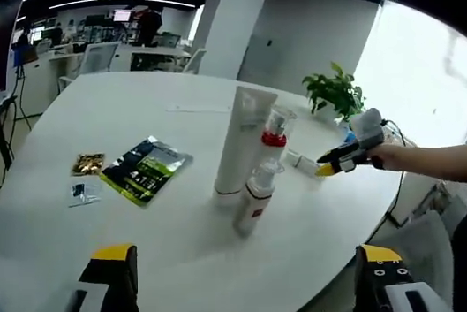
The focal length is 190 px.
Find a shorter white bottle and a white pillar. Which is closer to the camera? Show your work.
Shorter white bottle: pixel (258, 190), depth ≈ 21.4 cm
White pillar: pixel (240, 13), depth ≈ 228.2 cm
Comparison: 21.4 < 228.2
Answer: shorter white bottle
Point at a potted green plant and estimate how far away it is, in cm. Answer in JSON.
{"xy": [335, 98], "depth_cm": 91.1}
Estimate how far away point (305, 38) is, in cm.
248.6
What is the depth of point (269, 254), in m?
0.25
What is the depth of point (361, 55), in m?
1.88
